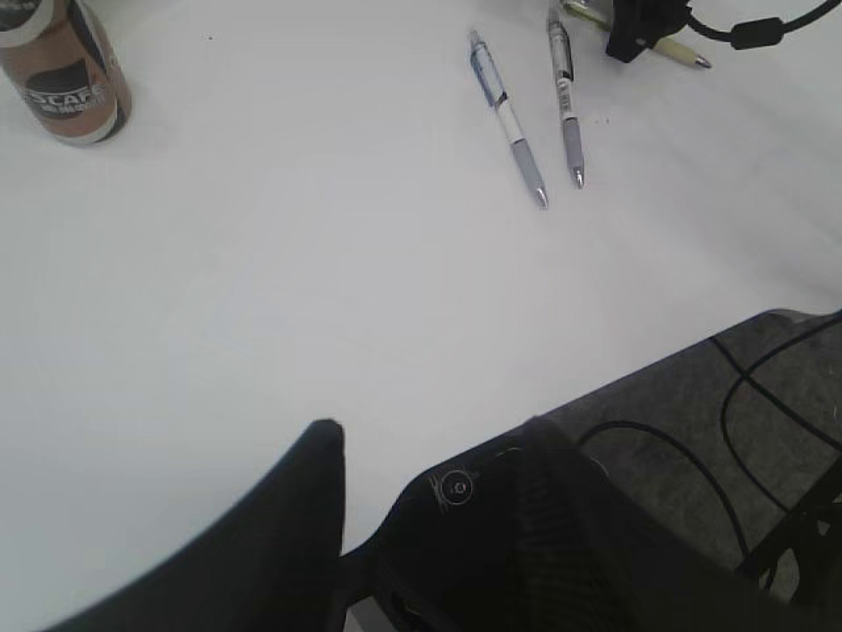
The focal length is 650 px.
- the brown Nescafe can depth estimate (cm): 33.2
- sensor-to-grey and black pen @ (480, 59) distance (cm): 48.5
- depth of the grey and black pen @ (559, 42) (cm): 50.9
